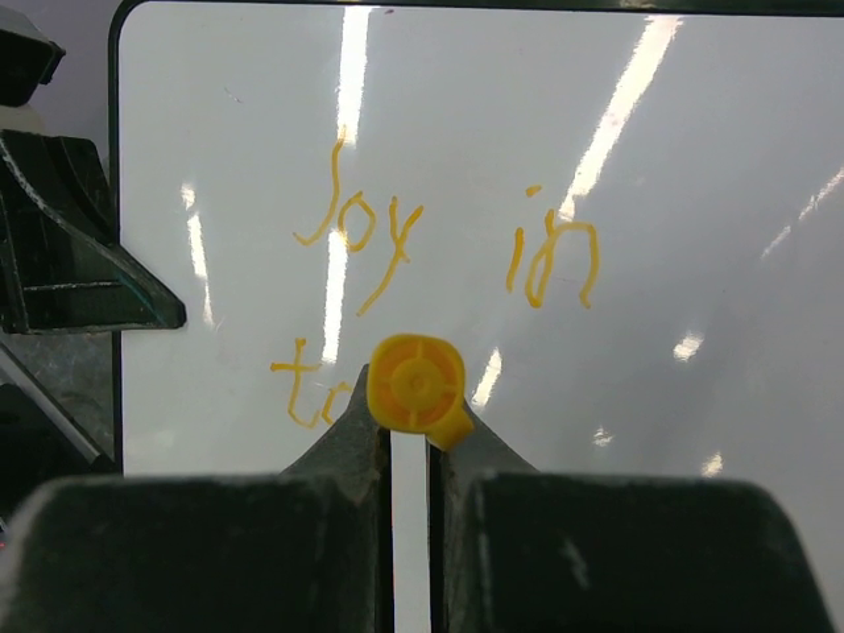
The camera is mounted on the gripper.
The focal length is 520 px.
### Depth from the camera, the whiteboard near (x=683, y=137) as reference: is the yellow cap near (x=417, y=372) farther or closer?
closer

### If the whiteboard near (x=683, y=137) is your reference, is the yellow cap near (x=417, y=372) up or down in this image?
down

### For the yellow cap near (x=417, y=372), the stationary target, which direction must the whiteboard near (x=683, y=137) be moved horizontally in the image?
left

